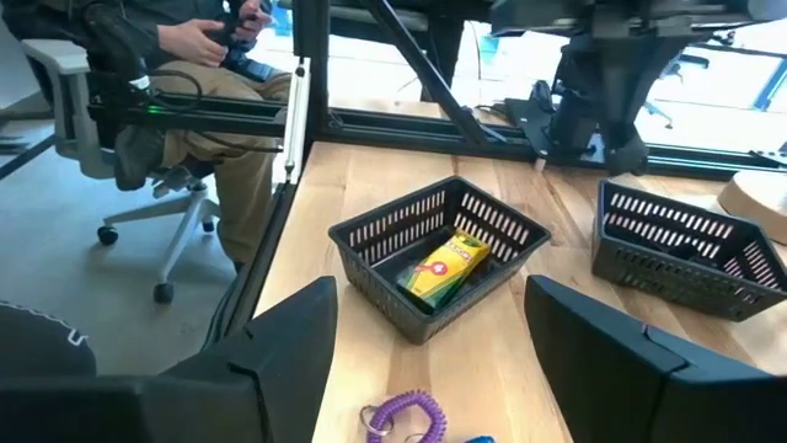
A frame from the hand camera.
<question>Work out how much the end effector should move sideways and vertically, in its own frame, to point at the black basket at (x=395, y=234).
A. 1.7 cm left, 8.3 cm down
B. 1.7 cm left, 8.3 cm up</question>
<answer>A. 1.7 cm left, 8.3 cm down</answer>
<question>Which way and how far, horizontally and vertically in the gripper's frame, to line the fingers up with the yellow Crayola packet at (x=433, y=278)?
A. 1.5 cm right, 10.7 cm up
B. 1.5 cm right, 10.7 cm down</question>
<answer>B. 1.5 cm right, 10.7 cm down</answer>
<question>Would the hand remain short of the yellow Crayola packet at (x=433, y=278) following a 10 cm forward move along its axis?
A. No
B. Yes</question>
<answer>B. Yes</answer>
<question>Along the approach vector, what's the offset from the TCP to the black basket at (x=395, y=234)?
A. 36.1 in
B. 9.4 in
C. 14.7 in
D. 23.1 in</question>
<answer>B. 9.4 in</answer>
